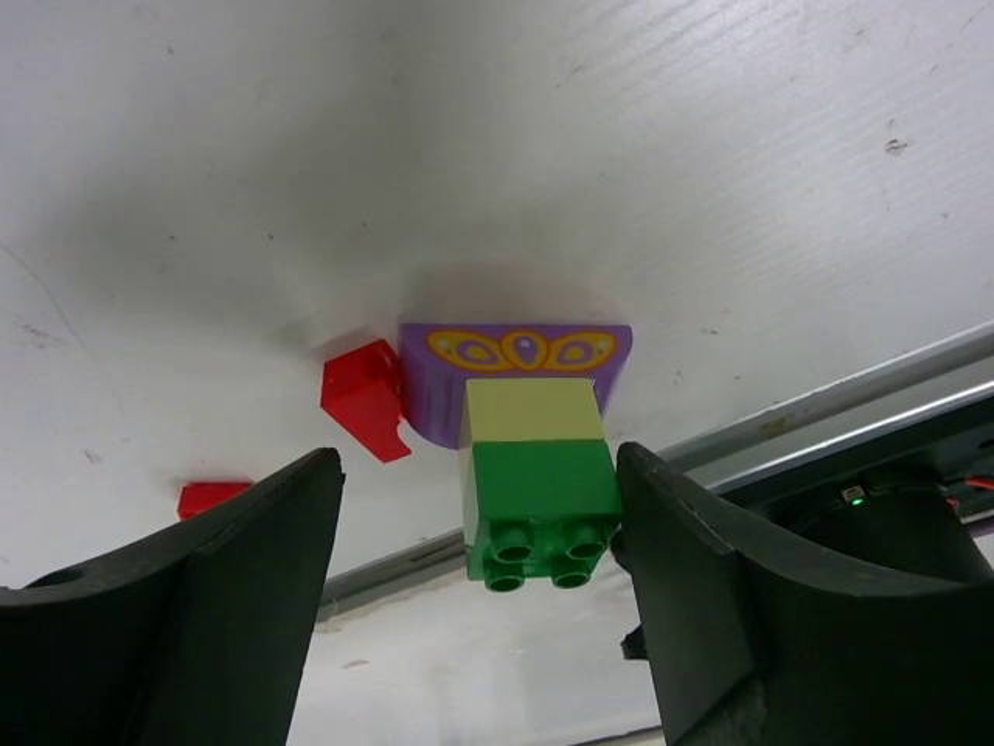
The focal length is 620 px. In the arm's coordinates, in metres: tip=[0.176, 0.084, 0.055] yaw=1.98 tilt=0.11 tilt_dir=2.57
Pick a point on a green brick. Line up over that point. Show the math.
Green brick: pixel (544, 501)
Spot straight below the gripper: (478, 456)
Error right in the image: about 0.013 m
Error up in the image: about 0.010 m (as if seen from straight overhead; perspective puts the point's pixel below the landing spot)
Image right, in the arm's axes = (cos(yaw), sin(yaw)) = (cos(1.98), sin(1.98)) = (-0.398, 0.917)
Image up, in the arm's axes = (-sin(yaw), cos(yaw)) = (-0.917, -0.398)
Move = error right * image right + error up * image up = 0.013 * (-0.398, 0.917) + 0.010 * (-0.917, -0.398) = (-0.014, 0.008) m
Target = tip + move = (0.176, 0.084) + (-0.014, 0.008) = (0.162, 0.092) m
Distance to move = sqrt((-0.014)^2 + 0.008^2) = 0.016 m
Already lined up (within 0.02 m)? 0.016 < 0.02, so yes
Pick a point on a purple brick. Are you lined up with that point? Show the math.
Purple brick: pixel (443, 356)
Spot straight below the gripper: (478, 456)
Error right in the image: about -0.007 m
Error up in the image: about 0.013 m
Image right, in the arm's axes = (cos(yaw), sin(yaw)) = (cos(1.98), sin(1.98)) = (-0.398, 0.917)
Image up, in the arm's axes = (-sin(yaw), cos(yaw)) = (-0.917, -0.398)
Move = error right * image right + error up * image up = -0.007 * (-0.398, 0.917) + 0.013 * (-0.917, -0.398) = (-0.009, -0.012) m
Target = tip + move = (0.176, 0.084) + (-0.009, -0.012) = (0.167, 0.072) m
Distance to move = sqrt((-0.009)^2 + (-0.012)^2) = 0.015 m
Lined up (within 0.02 m)? 0.015 < 0.02, so yes
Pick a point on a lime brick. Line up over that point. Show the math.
Lime brick: pixel (508, 411)
Spot straight below the gripper: (478, 456)
Error right in the image: about 0.007 m
Error up in the image: about 0.013 m
Image right, in the arm's axes = (cos(yaw), sin(yaw)) = (cos(1.98), sin(1.98)) = (-0.398, 0.917)
Image up, in the arm's axes = (-sin(yaw), cos(yaw)) = (-0.917, -0.398)
Move = error right * image right + error up * image up = 0.007 * (-0.398, 0.917) + 0.013 * (-0.917, -0.398) = (-0.015, 0.001) m
Target = tip + move = (0.176, 0.084) + (-0.015, 0.001) = (0.161, 0.085) m
Distance to move = sqrt((-0.015)^2 + 0.001^2) = 0.015 m
Already lined up (within 0.02 m)? 0.015 < 0.02, so yes
